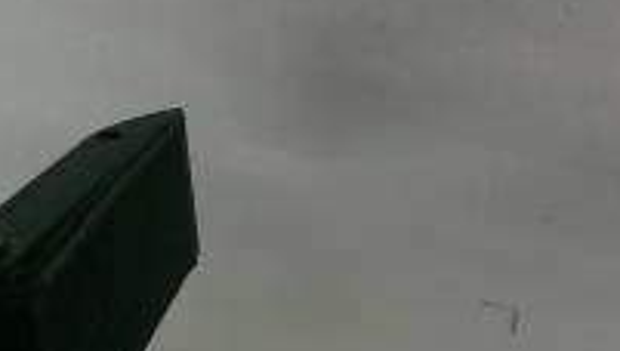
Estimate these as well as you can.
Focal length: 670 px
Question: Which is the far one, point [118, 312] or point [384, 1]?
Answer: Point [384, 1] is further.

Question: Please report the distance between the lens and point [451, 87]. (in inches)
Answer: Roughly 4.2 in from the viewpoint.

Question: Tell me the distance between point [7, 238] and point [118, 312]. (in inches)
Answer: 0.6 in

